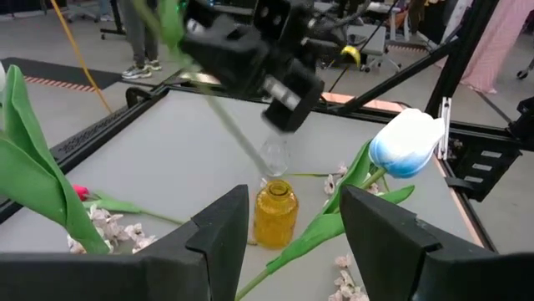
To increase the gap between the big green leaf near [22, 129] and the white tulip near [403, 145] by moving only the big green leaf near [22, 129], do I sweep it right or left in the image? Left.
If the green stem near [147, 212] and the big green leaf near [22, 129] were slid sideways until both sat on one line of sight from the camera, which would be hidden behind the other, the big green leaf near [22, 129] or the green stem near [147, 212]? The green stem.
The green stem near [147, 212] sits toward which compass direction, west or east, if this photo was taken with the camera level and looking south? East.
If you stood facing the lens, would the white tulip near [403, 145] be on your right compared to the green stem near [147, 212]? No.
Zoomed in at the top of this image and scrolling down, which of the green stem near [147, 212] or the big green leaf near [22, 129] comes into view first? The big green leaf.
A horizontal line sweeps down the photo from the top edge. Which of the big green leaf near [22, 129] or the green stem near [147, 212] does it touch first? The big green leaf.
